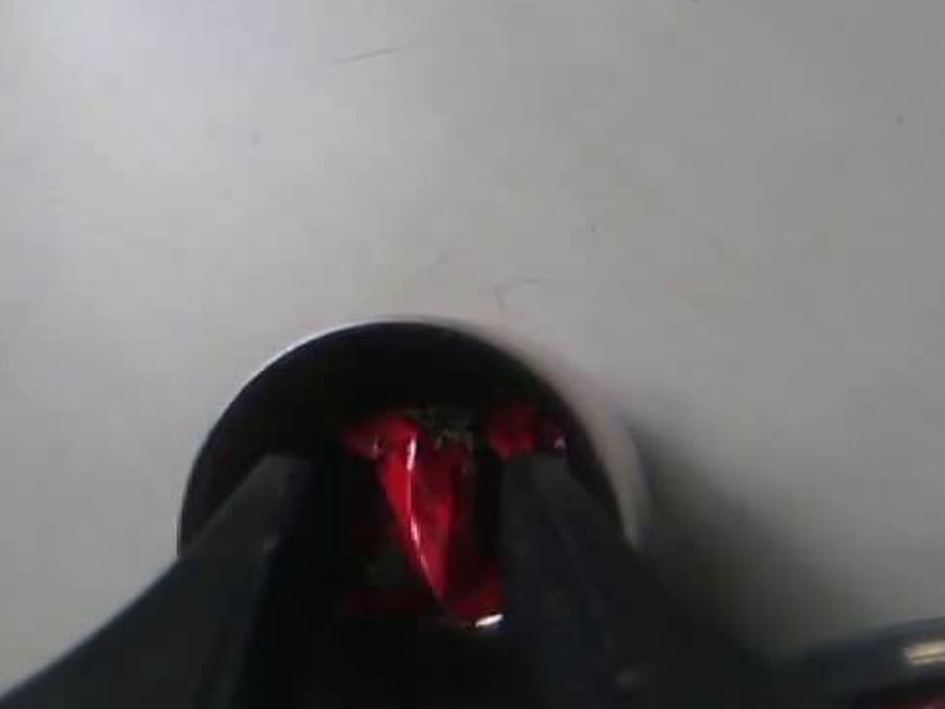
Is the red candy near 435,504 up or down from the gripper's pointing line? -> down
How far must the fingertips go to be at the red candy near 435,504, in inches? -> 1.6 in
